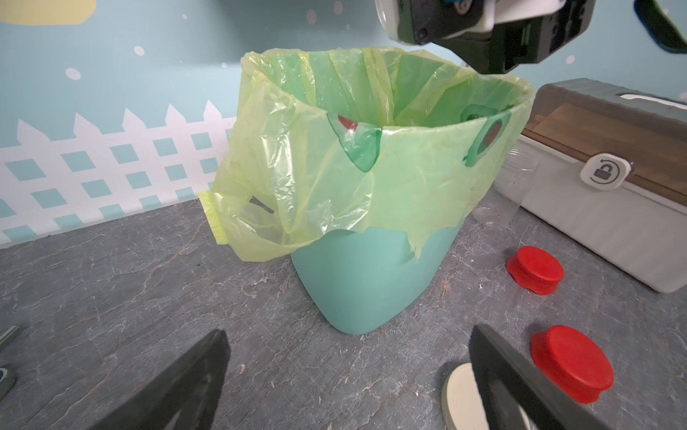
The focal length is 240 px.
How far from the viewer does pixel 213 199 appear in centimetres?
18.5

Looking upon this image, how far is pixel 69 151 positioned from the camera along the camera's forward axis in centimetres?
37.7

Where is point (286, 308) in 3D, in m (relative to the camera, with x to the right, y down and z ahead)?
(-0.080, 0.126, 0.322)

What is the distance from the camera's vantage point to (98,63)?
0.346 metres

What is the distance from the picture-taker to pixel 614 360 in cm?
30.0

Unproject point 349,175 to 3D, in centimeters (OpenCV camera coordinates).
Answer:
(0.2, -1.7, 13.0)

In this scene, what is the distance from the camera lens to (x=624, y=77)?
1.555 ft

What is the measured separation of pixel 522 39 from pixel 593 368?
12.95 inches

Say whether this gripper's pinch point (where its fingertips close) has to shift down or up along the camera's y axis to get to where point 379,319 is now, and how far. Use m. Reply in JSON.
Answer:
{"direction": "down", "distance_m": 0.071}

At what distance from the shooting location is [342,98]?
0.288 m

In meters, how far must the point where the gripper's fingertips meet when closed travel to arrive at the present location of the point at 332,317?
0.204

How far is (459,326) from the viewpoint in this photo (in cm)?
31.9

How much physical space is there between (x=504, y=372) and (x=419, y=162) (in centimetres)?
9.5

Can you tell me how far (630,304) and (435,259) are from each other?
0.364 m

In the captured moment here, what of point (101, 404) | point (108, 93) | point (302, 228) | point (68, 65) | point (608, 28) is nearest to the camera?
point (302, 228)

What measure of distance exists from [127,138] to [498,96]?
54.7 cm

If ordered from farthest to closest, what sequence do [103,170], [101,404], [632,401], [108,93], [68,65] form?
1. [103,170]
2. [108,93]
3. [68,65]
4. [632,401]
5. [101,404]

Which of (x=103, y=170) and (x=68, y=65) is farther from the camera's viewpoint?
(x=103, y=170)

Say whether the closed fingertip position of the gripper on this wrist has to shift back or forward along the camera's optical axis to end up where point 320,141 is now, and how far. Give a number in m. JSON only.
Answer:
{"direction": "forward", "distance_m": 0.037}

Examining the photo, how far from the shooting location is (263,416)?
9.43 inches

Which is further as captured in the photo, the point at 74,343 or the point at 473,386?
the point at 74,343

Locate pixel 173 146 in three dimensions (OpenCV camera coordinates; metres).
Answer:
(-0.323, -0.108, 0.447)

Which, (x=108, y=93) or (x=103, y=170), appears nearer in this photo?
(x=108, y=93)

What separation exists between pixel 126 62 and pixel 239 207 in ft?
1.216

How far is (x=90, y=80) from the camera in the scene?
35.0 centimetres

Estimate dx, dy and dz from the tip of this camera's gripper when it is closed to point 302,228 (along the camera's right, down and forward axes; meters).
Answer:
(-0.027, -0.040, 0.049)

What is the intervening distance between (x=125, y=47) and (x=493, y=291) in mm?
644
